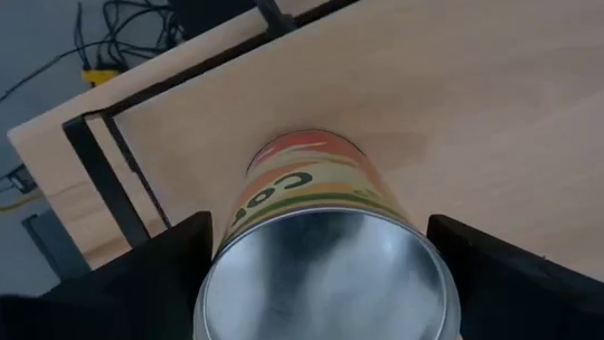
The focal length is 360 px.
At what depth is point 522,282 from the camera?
7.0 cm

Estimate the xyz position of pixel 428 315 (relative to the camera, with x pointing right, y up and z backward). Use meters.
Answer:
(0.032, -0.037, -0.092)

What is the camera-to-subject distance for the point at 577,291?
63 mm

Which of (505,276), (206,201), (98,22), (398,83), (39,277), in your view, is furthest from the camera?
(39,277)

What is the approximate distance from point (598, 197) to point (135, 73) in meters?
0.33

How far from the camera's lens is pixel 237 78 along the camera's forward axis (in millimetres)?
159

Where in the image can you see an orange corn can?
(320, 263)

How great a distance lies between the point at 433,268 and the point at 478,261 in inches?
0.41

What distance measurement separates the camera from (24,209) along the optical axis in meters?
1.20

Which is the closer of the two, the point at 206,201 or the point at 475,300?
the point at 475,300

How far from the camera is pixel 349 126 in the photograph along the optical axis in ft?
0.53

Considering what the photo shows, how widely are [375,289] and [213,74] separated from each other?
11.5 centimetres

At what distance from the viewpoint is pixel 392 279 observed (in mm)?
91

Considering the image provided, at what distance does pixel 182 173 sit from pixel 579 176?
18.3 centimetres

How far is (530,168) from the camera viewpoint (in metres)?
0.16

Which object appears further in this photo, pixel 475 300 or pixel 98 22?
pixel 98 22

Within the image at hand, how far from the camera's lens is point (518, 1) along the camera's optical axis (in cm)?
14.4

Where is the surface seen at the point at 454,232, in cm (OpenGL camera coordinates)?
(3.9, -1.6, -9.4)
